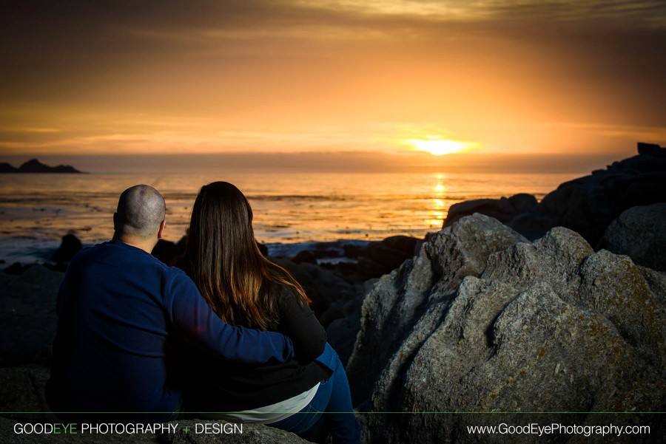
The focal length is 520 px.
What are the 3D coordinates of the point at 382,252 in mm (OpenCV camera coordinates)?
(1878, 1141, 19625)

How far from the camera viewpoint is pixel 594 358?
3955 mm

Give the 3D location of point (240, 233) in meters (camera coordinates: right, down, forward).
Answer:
(-0.63, 0.07, 3.52)

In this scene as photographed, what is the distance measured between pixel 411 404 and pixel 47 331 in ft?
20.7

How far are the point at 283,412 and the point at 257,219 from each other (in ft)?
116

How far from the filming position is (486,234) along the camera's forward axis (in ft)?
19.7

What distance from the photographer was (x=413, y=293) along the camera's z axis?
5805 mm

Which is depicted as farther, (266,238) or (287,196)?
(287,196)

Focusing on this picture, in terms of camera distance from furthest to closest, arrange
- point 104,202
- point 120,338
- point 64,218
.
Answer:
point 104,202
point 64,218
point 120,338

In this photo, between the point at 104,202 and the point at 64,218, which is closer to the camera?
the point at 64,218

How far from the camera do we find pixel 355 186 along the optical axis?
79.7 m

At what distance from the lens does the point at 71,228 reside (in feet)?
107

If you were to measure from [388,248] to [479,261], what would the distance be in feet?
45.7

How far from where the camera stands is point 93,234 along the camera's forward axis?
30.7 meters

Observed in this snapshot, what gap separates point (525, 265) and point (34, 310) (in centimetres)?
782

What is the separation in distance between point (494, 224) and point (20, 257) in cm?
2387

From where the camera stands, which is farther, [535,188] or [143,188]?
[535,188]

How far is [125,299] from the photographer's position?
318 cm

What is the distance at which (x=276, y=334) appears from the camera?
137 inches

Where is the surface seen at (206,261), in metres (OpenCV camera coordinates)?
(-0.84, 0.26, 3.49)

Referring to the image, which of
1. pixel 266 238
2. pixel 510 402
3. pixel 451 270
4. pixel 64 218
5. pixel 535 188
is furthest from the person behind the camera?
pixel 535 188

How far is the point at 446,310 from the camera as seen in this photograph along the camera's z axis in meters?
4.71

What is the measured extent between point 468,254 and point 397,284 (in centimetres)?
94
